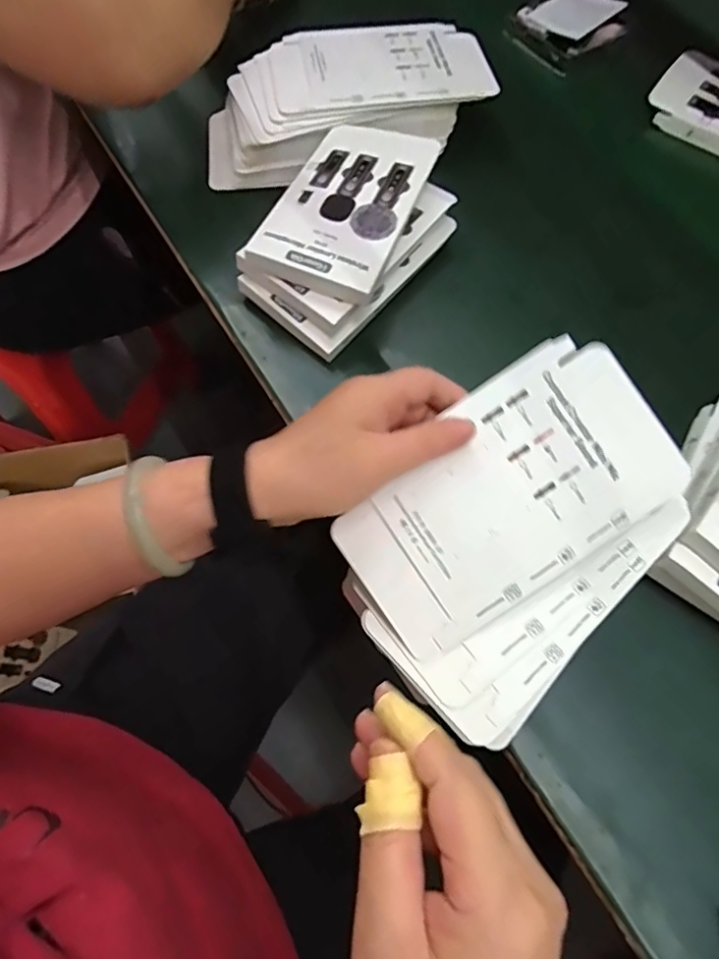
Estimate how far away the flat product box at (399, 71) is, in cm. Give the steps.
Edges: (271, 78), (486, 59)
Actual size ≈ 19.9 cm
Apparent size = √((486 − 271)² + (78 − 59)²) = 216 px
Focal length ≈ 570 px
Depth = focal length × actual size ÷ apparent size = 570 × 19.9 ÷ 216 = 52.5 cm
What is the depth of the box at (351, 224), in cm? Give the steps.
Edges: (375, 129), (299, 284)
Actual size ≈ 13.9 cm
Apparent size = √((375 − 299)² + (284 − 129)²) = 173 px
Depth = focal length × actual size ÷ apparent size = 570 × 13.9 ÷ 173 = 45.8 cm
